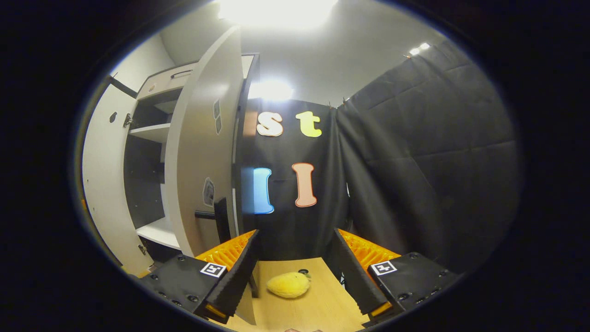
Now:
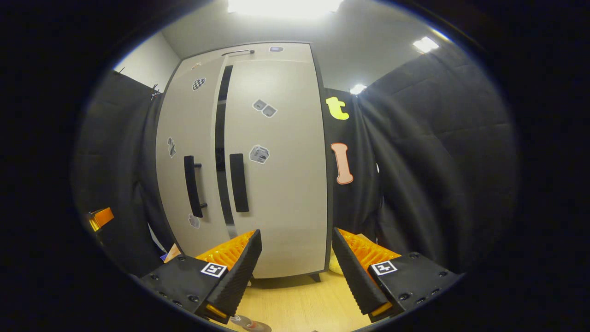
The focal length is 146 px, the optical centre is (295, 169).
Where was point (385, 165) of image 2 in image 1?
[355, 188]
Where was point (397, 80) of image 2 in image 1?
[377, 92]
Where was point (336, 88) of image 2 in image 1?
[315, 101]
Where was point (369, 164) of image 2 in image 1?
[339, 186]
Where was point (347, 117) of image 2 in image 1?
[320, 134]
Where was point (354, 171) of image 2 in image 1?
[320, 193]
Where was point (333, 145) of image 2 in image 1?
[294, 166]
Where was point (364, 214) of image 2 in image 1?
[328, 237]
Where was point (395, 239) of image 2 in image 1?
hidden
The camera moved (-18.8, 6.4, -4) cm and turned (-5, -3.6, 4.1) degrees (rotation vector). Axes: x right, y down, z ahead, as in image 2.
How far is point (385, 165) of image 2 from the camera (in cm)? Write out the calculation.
Same point in image 1: (355, 188)
Lens distortion: too large to triangulate
Estimated depth ≈ 90.1 cm
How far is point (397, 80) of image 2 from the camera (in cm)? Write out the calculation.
Same point in image 1: (377, 92)
Lens distortion: too large to triangulate
Estimated depth ≈ 61.6 cm
